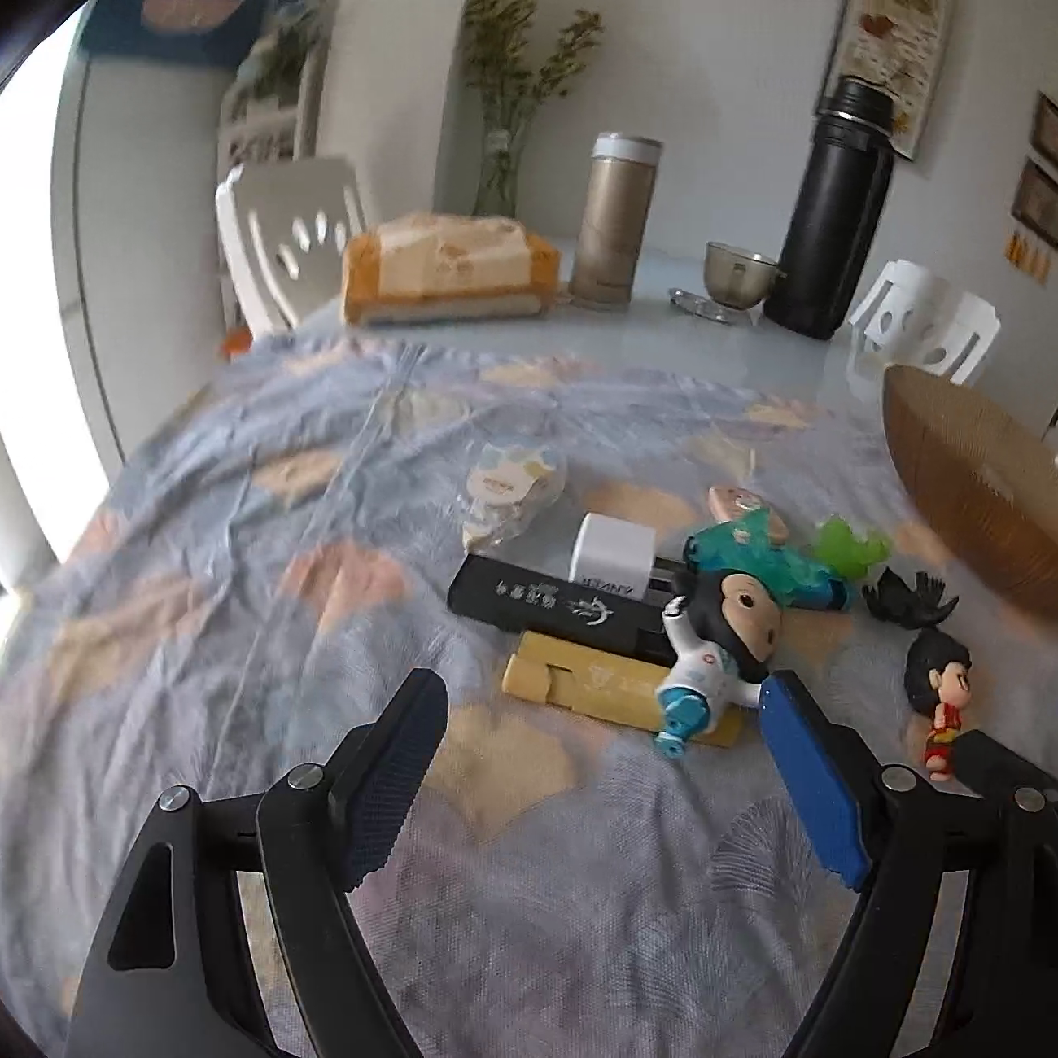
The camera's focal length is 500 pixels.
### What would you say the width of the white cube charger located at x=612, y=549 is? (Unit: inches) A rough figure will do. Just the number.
1

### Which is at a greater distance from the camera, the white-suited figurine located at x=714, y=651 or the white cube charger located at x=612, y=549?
white cube charger

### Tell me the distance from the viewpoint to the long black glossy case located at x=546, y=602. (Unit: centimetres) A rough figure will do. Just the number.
18

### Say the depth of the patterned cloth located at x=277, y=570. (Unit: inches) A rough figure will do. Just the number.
7

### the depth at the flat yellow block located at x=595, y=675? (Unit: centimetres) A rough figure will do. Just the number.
16

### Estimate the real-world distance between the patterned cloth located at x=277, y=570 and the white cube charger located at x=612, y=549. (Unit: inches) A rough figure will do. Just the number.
5

